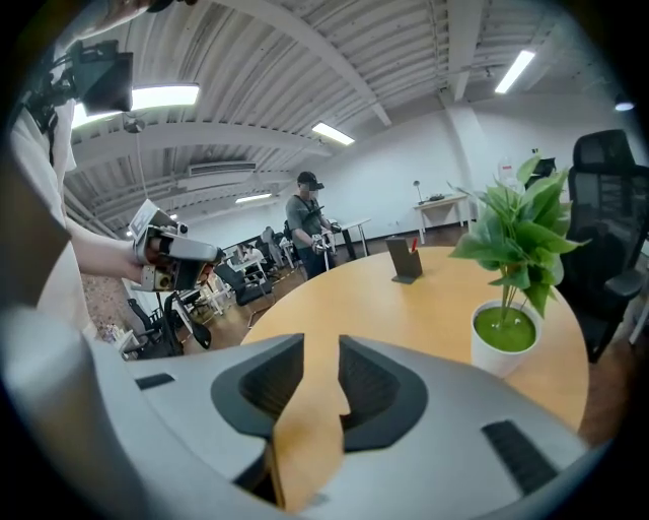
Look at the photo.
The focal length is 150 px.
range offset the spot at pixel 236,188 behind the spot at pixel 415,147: 1.61 meters.
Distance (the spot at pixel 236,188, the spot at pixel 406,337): 5.54 meters.
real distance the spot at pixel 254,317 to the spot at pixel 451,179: 4.82 meters.
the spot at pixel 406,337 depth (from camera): 0.29 meters.
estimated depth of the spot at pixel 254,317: 2.32 meters.
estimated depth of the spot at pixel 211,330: 2.27 meters.
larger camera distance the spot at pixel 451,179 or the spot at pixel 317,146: The spot at pixel 317,146.
